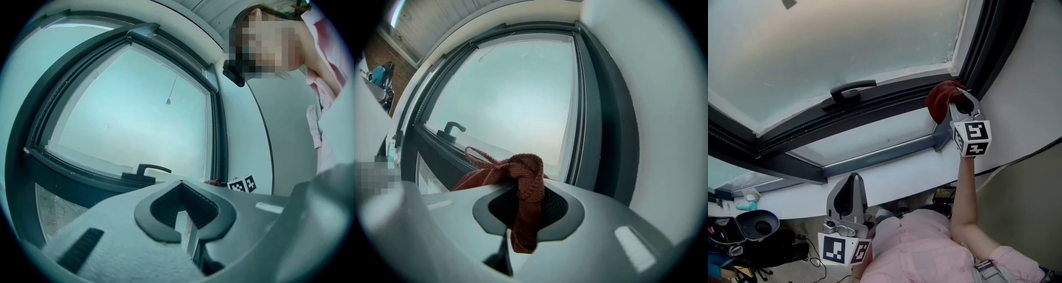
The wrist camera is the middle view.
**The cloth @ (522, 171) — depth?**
About 8.1 centimeters from the camera.

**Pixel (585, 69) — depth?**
About 14.0 centimeters from the camera.

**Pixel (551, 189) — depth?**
About 7.1 centimeters from the camera.

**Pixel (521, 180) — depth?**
About 7.9 centimeters from the camera.

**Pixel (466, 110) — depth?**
About 26.3 centimeters from the camera.

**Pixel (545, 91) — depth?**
About 23.7 centimeters from the camera.

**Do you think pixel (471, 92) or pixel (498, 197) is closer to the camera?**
Pixel (498, 197) is in front.

